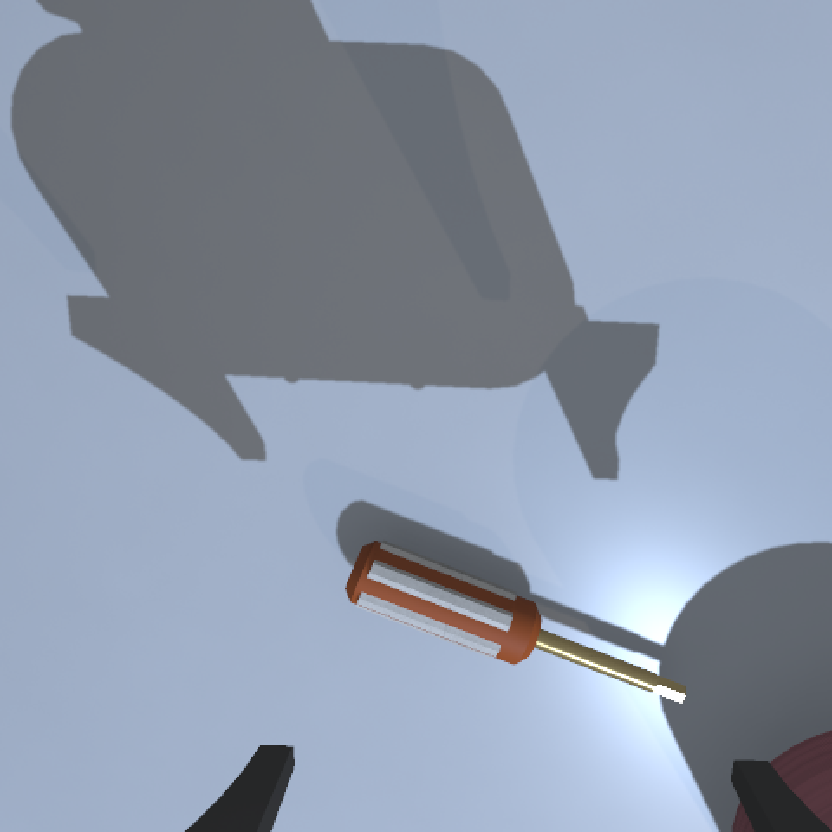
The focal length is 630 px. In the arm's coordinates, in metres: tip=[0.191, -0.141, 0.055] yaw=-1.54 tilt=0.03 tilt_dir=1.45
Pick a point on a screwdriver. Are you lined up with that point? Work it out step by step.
Screwdriver: at (474, 614)
Where the gripper would land: (509, 638)
Gap right in the image ~ -0.010 m
Gap up in the image ~ 0.007 m
Image right, in the arm's axes = (cos(yaw), sin(yaw)) = (cos(-1.54), sin(-1.54)) = (0.031, -1.000)
Image up, in the arm's axes = (-sin(yaw), cos(yaw)) = (1.000, 0.031)
Move = gap right * image right + gap up * image up = -0.010 * (0.031, -1.000) + 0.007 * (1.000, 0.031) = (0.007, 0.010) m
Target = tip + move = (0.191, -0.141) + (0.007, 0.010) = (0.198, -0.131) m
Length of the move = sqrt(0.007**2 + 0.010**2) = 0.012 m
Lined up (within 0.02 m)? 0.012 < 0.02, so yes
